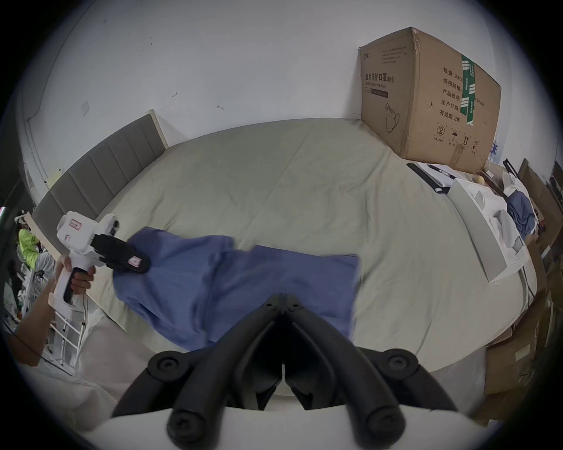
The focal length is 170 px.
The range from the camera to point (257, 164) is 51 cm.
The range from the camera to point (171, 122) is 97 cm.
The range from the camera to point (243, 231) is 32 cm.
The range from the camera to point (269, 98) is 86 cm.
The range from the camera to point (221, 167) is 54 cm.
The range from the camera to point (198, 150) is 77 cm.
